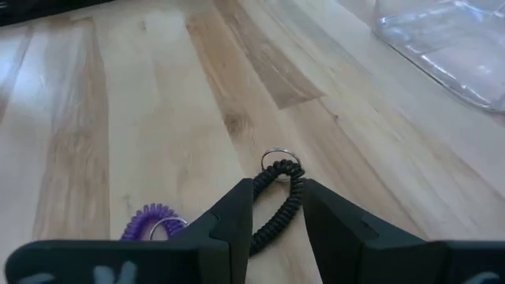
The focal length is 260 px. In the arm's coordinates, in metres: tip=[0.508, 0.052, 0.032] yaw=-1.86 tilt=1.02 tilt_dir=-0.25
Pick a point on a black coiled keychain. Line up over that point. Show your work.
Black coiled keychain: pixel (283, 193)
Going straight down, the gripper lands at: (278, 219)
Offset right in the image ≈ 0.005 m
Offset up in the image ≈ 0.019 m
Image right, in the arm's axes = (cos(yaw), sin(yaw)) = (cos(-1.86), sin(-1.86)) = (-0.285, -0.958)
Image up, in the arm's axes = (-sin(yaw), cos(yaw)) = (0.958, -0.285)
Move = offset right × image right + offset up × image up = 0.005 × (-0.285, -0.958) + 0.019 × (0.958, -0.285) = (0.017, -0.010) m
Target = tip + move = (0.508, 0.052) + (0.017, -0.010) = (0.525, 0.042) m
Distance to move = √(0.017² + (-0.010)²) = 0.01972 m
Lined up already (within 0.02 m)? 0.01972 < 0.02, so yes
